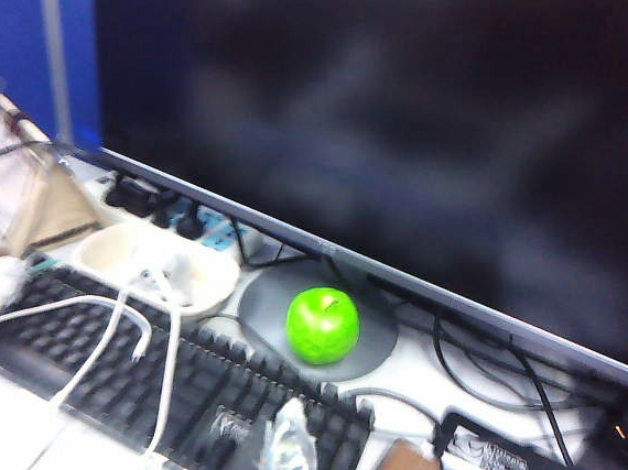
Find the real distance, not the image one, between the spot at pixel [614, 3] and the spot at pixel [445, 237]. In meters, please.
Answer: roughly 0.216 m
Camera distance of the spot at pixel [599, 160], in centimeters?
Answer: roughly 36.8 cm
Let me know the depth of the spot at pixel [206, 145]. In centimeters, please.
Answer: roughly 53.3 cm
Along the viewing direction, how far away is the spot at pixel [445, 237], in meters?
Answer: roughly 0.454 m
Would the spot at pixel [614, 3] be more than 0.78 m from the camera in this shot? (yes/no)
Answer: no
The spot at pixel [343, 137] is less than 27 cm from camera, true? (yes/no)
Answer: no
